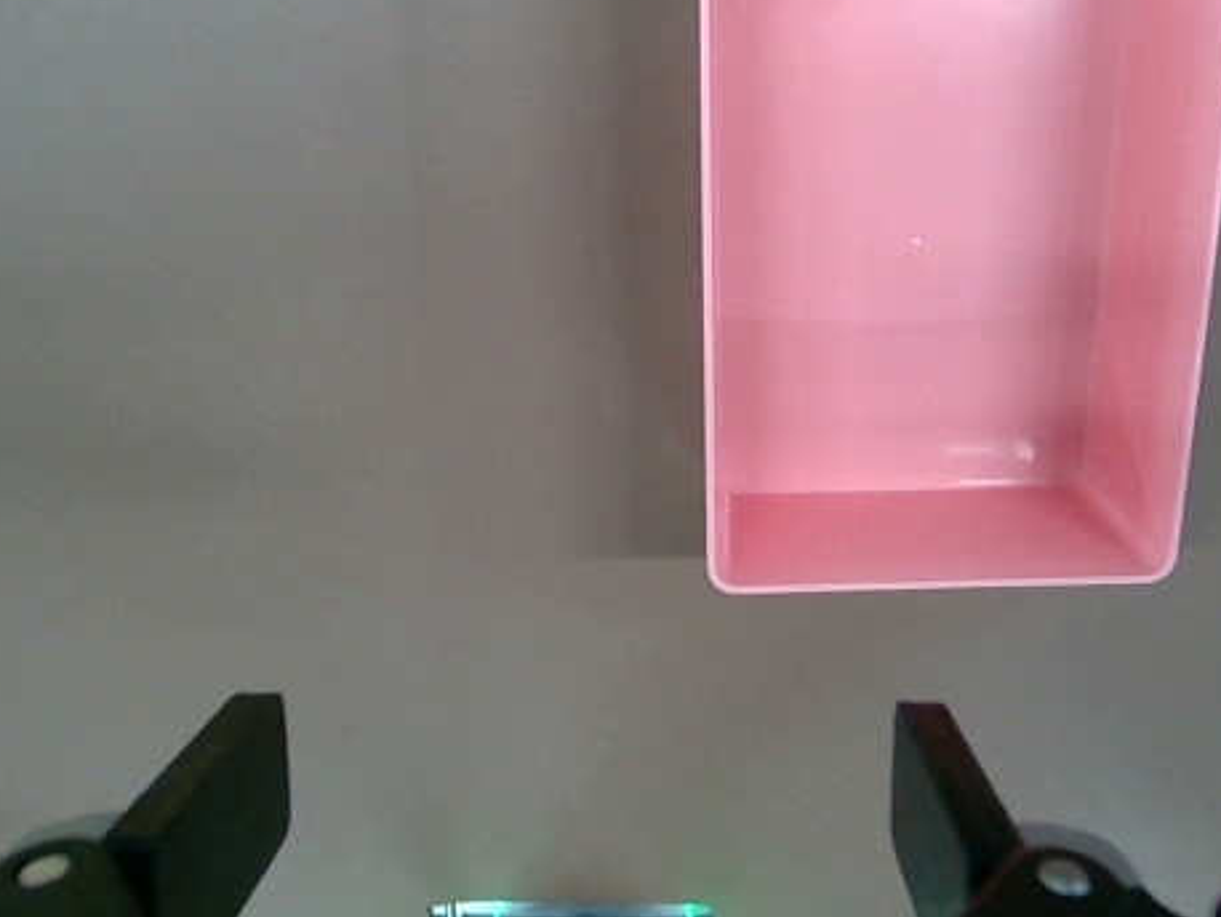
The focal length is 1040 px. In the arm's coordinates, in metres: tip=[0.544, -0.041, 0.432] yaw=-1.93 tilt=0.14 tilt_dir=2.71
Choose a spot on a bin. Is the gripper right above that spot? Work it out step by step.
Bin: pixel (1171, 235)
Going straight down, the gripper lands at: (647, 257)
Error right in the picture: about 0.262 m
Error up in the picture: about 0.020 m
Picture right, in the arm's axes = (cos(yaw), sin(yaw)) = (cos(-1.93), sin(-1.93)) = (-0.352, -0.936)
Picture up, in the arm's axes = (-sin(yaw), cos(yaw)) = (0.936, -0.352)
Move = error right * picture right + error up * picture up = 0.262 * (-0.352, -0.936) + 0.020 * (0.936, -0.352) = (-0.074, -0.252) m
New position = tip + move = (0.544, -0.041) + (-0.074, -0.252) = (0.470, -0.293) m
Distance to move = sqrt((-0.074)^2 + (-0.252)^2) = 0.263 m
Lined up (within 0.02 m)? 0.263 >= 0.02, so no
